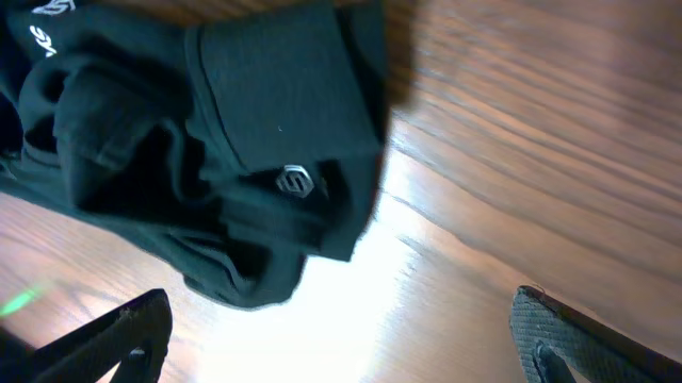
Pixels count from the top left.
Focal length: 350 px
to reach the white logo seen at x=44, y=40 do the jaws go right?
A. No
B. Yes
A.
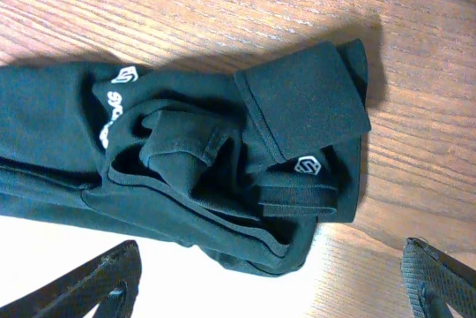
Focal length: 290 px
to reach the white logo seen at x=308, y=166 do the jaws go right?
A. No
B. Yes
B.
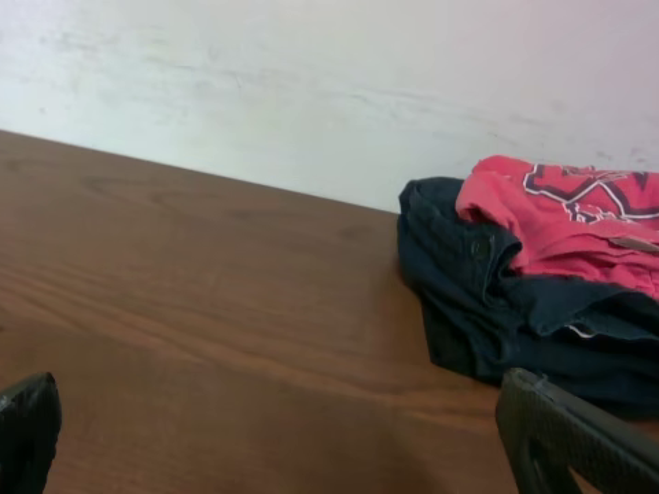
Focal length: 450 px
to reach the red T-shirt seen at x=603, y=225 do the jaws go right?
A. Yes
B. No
A.
